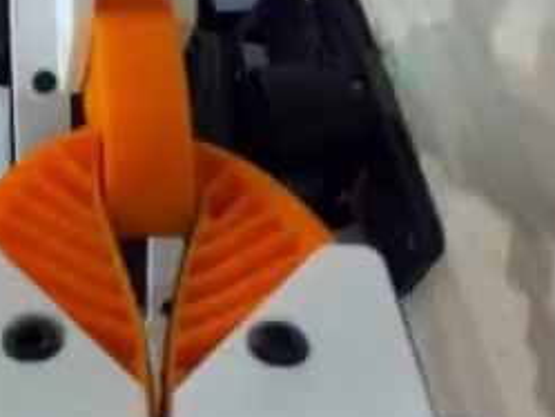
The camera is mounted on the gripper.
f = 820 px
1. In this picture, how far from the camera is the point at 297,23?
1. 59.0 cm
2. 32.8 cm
1
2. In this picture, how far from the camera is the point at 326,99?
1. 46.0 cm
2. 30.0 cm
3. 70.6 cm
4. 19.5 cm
1
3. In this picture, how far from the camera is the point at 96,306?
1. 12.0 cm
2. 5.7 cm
1
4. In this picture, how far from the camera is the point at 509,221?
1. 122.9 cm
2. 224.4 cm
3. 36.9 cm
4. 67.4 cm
3
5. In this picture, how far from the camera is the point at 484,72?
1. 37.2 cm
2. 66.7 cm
1
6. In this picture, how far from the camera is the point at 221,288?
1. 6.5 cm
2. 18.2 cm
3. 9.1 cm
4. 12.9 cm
4
